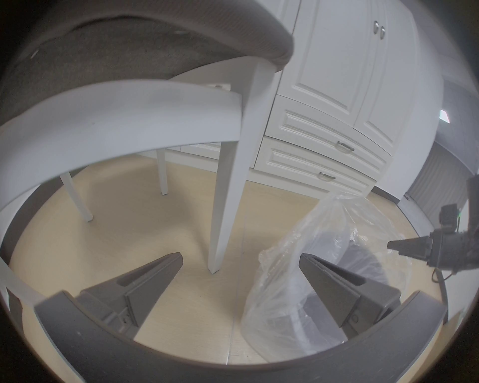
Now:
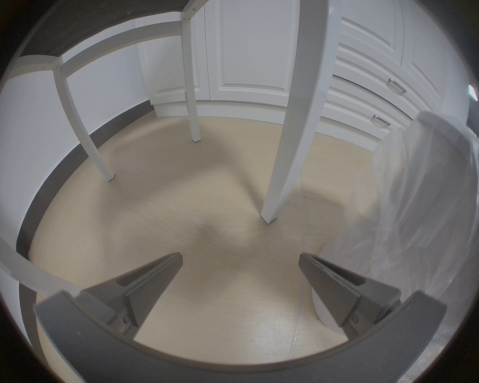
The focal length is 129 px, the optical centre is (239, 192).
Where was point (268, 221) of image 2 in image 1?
[212, 272]
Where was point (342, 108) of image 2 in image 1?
[290, 167]
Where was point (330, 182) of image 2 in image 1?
[267, 237]
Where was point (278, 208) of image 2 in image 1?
[216, 266]
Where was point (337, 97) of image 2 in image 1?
[287, 159]
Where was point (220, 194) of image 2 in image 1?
[179, 249]
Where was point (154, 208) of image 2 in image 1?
[129, 256]
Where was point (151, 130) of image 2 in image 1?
[125, 171]
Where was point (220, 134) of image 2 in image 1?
[184, 188]
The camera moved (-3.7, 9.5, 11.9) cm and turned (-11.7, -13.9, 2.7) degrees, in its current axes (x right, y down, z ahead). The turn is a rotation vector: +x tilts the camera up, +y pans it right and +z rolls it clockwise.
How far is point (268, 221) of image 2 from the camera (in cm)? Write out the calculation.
In image 1: (212, 272)
Lens distortion: too large to triangulate
Depth by eye ≈ 23.4 cm
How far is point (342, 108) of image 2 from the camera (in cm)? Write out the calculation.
In image 1: (290, 167)
Lens distortion: too large to triangulate
Depth by eye ≈ 39.0 cm
